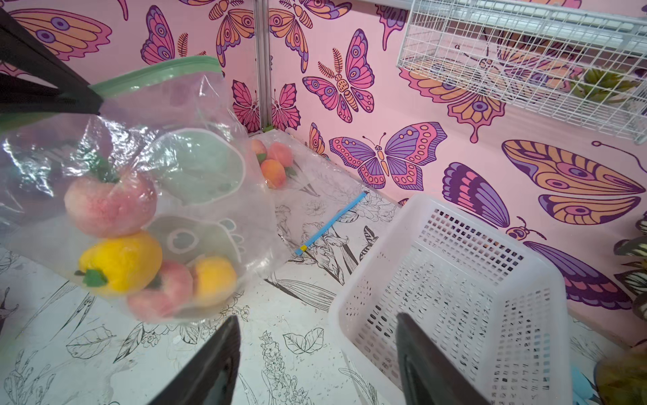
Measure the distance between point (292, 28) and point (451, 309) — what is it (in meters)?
0.74

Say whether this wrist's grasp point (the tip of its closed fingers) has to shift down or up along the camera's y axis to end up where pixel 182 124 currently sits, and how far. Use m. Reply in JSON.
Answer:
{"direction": "up", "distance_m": 0.120}

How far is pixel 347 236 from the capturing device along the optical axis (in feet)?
1.71

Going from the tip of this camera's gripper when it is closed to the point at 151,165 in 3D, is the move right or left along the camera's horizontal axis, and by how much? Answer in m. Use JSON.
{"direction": "left", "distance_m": 0.172}

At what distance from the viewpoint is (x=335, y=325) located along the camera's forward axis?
286mm

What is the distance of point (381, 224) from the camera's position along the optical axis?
0.56m

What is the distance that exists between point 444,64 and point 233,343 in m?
0.52

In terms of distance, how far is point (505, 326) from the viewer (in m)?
0.40

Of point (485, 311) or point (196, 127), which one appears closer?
point (196, 127)

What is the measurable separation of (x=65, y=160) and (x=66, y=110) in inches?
1.82

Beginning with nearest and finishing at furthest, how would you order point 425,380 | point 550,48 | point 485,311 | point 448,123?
point 425,380 < point 550,48 < point 485,311 < point 448,123

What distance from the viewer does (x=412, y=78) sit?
489mm

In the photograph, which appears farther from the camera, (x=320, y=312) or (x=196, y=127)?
(x=320, y=312)

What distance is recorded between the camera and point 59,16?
41.1 cm

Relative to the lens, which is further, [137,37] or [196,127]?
[137,37]

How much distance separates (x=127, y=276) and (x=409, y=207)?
44.4 centimetres

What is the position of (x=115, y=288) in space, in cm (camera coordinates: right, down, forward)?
(-21.6, 8.9, 24.2)

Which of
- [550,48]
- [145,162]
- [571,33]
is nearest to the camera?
[145,162]

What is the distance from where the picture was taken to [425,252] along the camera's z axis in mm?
506

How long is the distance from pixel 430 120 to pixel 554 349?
405 millimetres

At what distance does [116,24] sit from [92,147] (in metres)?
0.44

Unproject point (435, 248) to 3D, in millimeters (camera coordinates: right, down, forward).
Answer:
(260, 101, 502)

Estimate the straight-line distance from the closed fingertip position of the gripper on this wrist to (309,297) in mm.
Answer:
340

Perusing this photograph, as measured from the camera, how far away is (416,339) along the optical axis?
7.8 cm

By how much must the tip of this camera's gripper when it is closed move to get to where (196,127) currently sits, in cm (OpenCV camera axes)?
(-12.6, -12.0, 14.1)

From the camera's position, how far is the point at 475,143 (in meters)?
0.47

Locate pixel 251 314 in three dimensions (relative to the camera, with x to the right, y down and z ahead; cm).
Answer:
(-11.2, 18.1, 38.5)
